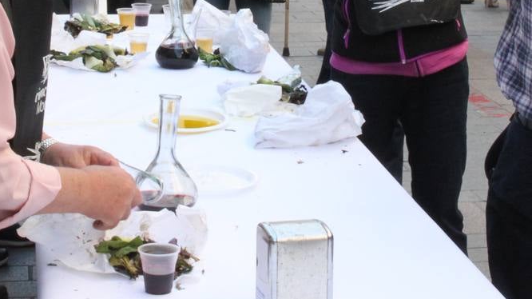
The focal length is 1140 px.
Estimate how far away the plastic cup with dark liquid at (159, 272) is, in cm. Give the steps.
Edge pixels: (158, 242), (158, 295)
True span ≈ 10.6 cm
Span in pixels = 295 − 242 = 53 px
Distance = focal length × true span / span in pixels = 1140 × 10.6 / 53 = 228.0 cm
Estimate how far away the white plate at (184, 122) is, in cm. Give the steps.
Edge pixels: (146, 124), (225, 120)
True span ≈ 24.1 cm
Span in pixels = √((225 − 146)² + (124 − 120)²) = 79 px
Distance = focal length × true span / span in pixels = 1140 × 24.1 / 79 = 347.8 cm
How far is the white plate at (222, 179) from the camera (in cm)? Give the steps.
Edge pixels: (193, 181), (256, 181)
True span ≈ 16.2 cm
Span in pixels = 256 − 193 = 63 px
Distance = focal length × true span / span in pixels = 1140 × 16.2 / 63 = 293.1 cm
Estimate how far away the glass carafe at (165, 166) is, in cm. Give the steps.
Edge pixels: (159, 96), (178, 207)
True span ≈ 26.8 cm
Span in pixels = √((178 − 159)² + (207 − 96)²) = 113 px
Distance = focal length × true span / span in pixels = 1140 × 26.8 / 113 = 270.4 cm
